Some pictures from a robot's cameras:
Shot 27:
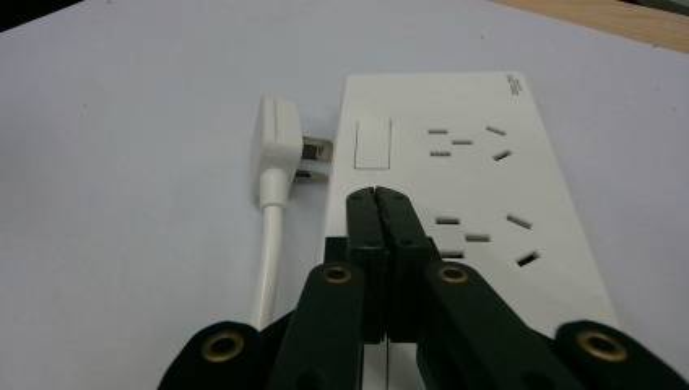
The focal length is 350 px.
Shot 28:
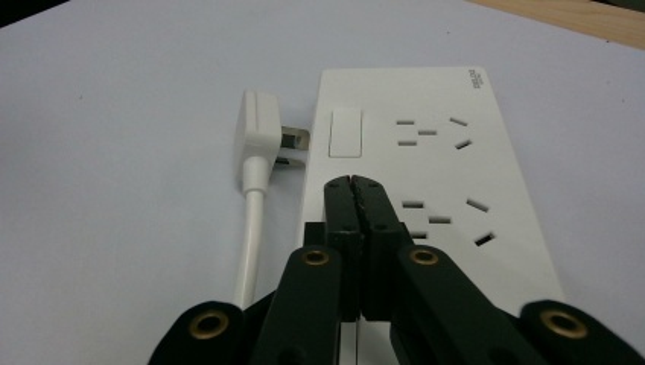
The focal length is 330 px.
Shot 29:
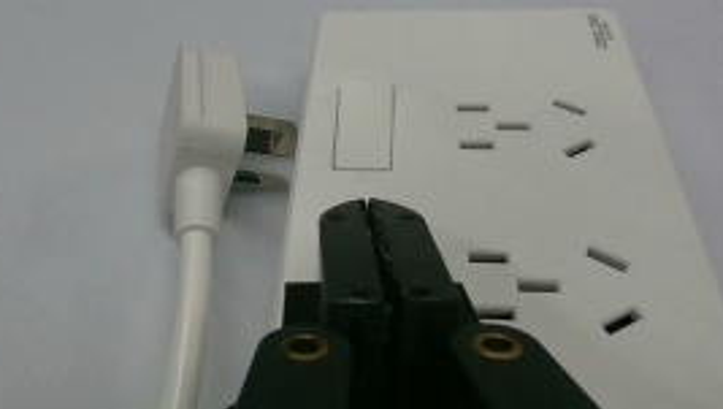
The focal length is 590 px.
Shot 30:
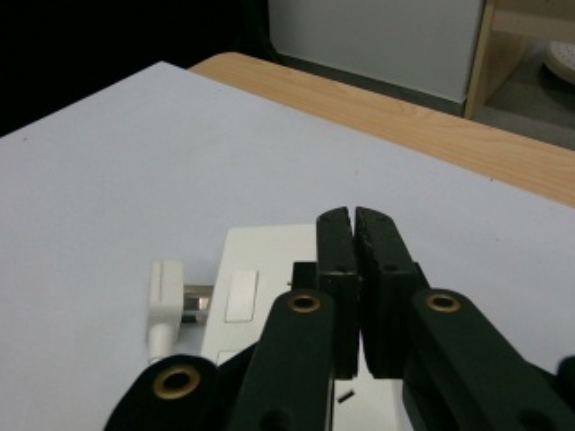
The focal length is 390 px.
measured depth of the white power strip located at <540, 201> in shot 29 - 5 inches.
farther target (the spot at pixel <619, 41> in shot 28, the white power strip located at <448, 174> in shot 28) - The spot at pixel <619, 41> in shot 28.
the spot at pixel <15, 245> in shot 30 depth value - 11 inches.
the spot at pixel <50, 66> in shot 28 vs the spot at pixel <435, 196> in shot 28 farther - The spot at pixel <50, 66> in shot 28.
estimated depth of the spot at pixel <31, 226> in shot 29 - 6 inches.
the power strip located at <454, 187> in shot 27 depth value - 5 inches.
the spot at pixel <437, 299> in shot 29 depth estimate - 3 inches.
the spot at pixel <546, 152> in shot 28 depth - 6 inches.
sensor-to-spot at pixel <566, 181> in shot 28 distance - 6 inches.
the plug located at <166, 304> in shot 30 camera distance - 8 inches.
